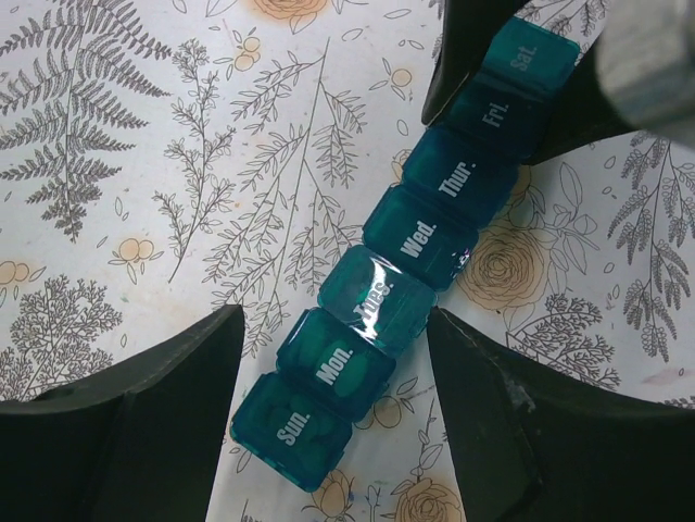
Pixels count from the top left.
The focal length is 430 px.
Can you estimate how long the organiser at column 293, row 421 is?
7.8 inches

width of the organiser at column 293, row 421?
1.6 inches

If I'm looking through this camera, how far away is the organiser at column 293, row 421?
5.9 inches

